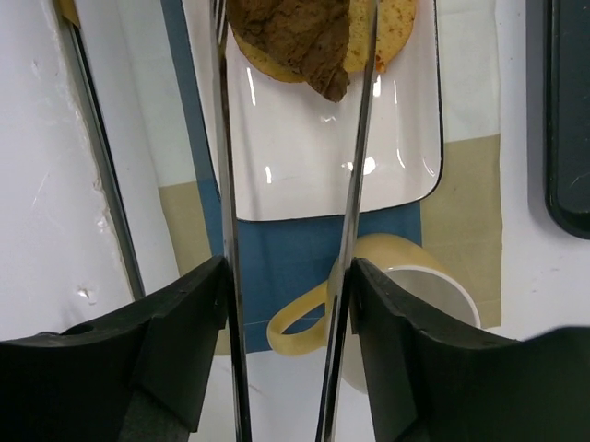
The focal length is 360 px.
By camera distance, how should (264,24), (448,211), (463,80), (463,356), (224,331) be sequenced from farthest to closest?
(224,331), (448,211), (463,80), (264,24), (463,356)

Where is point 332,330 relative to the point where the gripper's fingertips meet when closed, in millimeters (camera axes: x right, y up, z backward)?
(22, -42, -47)

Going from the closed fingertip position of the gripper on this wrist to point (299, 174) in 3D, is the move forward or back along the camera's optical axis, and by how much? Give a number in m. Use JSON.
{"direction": "forward", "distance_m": 0.102}

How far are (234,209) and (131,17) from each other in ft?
0.494

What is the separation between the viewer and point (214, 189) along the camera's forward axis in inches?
10.65

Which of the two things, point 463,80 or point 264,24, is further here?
point 463,80

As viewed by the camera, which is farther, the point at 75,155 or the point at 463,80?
the point at 75,155

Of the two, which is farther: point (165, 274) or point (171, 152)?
point (165, 274)

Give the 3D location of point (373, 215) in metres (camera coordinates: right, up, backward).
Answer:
(0.052, 0.002, -0.269)

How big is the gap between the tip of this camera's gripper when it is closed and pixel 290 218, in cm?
10.4

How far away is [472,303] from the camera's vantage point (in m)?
0.182

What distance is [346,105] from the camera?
0.242 meters

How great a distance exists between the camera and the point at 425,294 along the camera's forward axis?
238mm

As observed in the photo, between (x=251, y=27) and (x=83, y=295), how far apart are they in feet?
0.829

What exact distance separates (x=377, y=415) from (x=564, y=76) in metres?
0.268

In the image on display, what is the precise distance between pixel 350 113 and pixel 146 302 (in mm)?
189

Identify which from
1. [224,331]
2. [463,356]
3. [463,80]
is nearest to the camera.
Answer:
[463,356]

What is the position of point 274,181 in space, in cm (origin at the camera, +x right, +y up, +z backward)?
(-2.0, 2.5, -25.2)

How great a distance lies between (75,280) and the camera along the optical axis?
296mm

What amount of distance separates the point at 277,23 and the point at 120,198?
0.187 m

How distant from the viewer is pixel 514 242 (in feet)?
0.914

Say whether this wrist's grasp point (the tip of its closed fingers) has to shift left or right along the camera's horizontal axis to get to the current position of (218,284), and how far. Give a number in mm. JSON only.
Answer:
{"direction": "left", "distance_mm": 26}

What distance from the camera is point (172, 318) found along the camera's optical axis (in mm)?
91

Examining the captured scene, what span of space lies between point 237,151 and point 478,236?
187 millimetres

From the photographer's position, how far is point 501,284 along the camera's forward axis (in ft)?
0.942

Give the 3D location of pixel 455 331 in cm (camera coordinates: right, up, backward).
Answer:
(3.2, -2.4, -7.5)

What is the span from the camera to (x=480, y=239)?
26.9 centimetres
